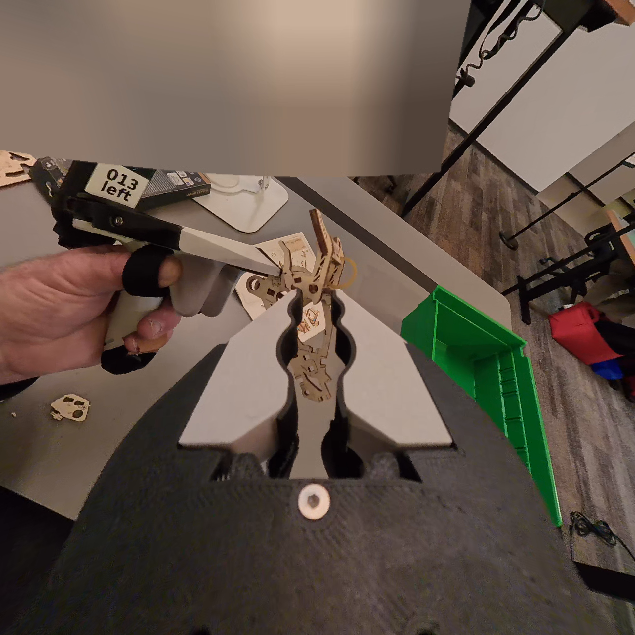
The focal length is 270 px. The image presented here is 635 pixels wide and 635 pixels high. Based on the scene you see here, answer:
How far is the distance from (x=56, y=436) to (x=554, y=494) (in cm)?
57.5

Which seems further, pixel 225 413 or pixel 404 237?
pixel 404 237

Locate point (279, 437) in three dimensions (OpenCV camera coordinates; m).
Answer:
(-0.010, 0.032, 0.071)

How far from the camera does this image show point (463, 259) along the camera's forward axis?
219.2 centimetres

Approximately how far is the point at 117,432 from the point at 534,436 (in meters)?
0.548

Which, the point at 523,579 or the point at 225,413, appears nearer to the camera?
the point at 523,579

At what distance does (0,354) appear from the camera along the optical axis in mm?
171

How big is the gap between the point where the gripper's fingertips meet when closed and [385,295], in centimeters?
41.2

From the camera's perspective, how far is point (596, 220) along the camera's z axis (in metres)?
4.971

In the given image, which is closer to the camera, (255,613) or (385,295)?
(255,613)

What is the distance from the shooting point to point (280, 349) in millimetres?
93

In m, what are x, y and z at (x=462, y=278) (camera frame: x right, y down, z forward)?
(0.377, -0.100, 0.694)

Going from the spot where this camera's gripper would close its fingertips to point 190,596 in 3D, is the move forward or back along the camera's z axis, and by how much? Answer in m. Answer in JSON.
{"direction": "back", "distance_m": 0.114}

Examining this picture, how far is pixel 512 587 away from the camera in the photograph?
0.131 feet

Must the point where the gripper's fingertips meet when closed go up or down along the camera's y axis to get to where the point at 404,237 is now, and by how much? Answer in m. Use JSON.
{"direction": "up", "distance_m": 0.186}

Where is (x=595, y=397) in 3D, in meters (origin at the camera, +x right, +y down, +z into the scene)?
(2.195, 0.631, 2.104)

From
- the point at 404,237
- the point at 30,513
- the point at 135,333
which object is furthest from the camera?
the point at 404,237

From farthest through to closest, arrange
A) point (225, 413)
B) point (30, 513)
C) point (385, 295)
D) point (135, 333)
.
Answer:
1. point (385, 295)
2. point (30, 513)
3. point (135, 333)
4. point (225, 413)

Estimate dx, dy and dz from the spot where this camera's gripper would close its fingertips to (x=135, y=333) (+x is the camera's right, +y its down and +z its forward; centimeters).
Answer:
(-13.8, 2.7, 4.9)

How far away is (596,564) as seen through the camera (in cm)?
137.0

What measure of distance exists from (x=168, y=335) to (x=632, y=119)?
528.8 centimetres

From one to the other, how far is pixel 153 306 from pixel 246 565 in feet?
0.671

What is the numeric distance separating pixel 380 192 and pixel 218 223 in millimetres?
1942

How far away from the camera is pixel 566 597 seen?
42 mm

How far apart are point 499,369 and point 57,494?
2.068 feet

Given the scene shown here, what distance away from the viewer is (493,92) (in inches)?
129.53

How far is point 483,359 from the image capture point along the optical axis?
1.769ft
